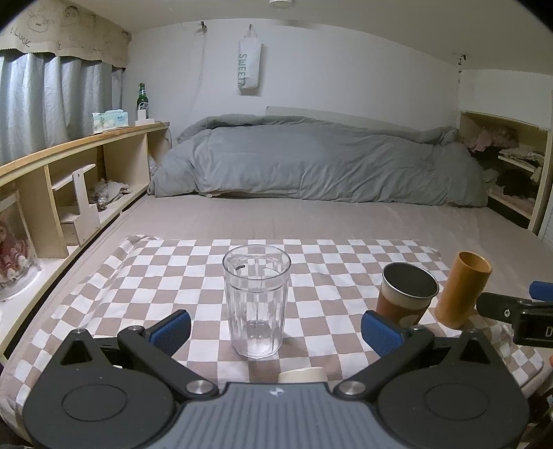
Prompt: Which is nearest the camera out of the point at 427,353 and the point at 408,99?
Response: the point at 427,353

Prompt: Tell me which of the point at 178,46 and the point at 119,386 is more distant from the lens.
Response: the point at 178,46

Prompt: camera to the point at 108,235 distance pls
A rough figure will do.
Response: 685 mm

Prompt: I'm trying to tell which is farther from the camera, the point at 213,359 or the point at 270,106.
Response: the point at 270,106

